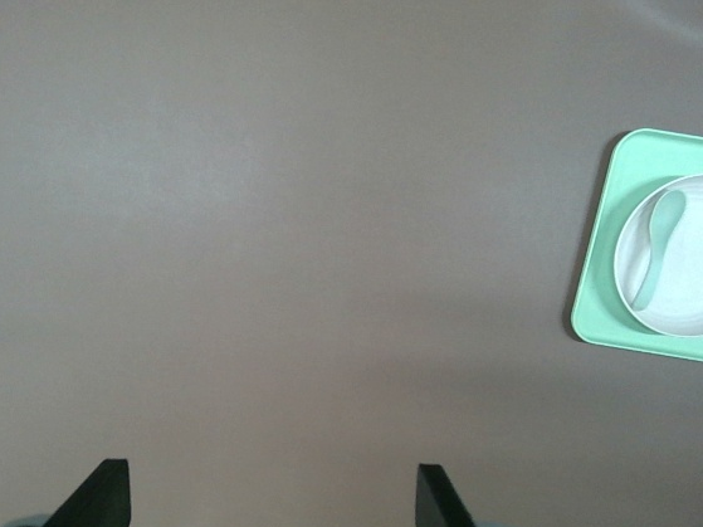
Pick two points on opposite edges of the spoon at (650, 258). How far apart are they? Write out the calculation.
Physical size ≈ 14.7 cm
Edges: (632, 308), (676, 190)
Size in the image = √((676 − 632)² + (308 − 190)²) = 126 px
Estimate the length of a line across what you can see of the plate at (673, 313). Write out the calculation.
Physical size ≈ 17.5 cm
Edges: (658, 189), (658, 332)
Size in the image = 332 − 189 = 143 px
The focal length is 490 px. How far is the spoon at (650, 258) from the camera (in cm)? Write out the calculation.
Distance from the camera = focal length × physical size ÷ size in the image = 490 × 14.7 ÷ 126 = 57.2 cm
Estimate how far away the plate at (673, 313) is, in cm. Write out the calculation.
Distance from the camera = focal length × physical size ÷ size in the image = 490 × 17.5 ÷ 143 = 60.0 cm
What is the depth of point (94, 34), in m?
0.583
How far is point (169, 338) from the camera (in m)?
0.636
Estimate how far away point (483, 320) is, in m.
0.623
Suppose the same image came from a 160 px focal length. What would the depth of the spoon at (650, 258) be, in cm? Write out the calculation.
Distance from the camera = focal length × physical size ÷ size in the image = 160 × 14.7 ÷ 126 = 18.7 cm
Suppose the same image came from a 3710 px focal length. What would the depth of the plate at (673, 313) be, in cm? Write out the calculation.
Distance from the camera = focal length × physical size ÷ size in the image = 3710 × 17.5 ÷ 143 = 454.0 cm
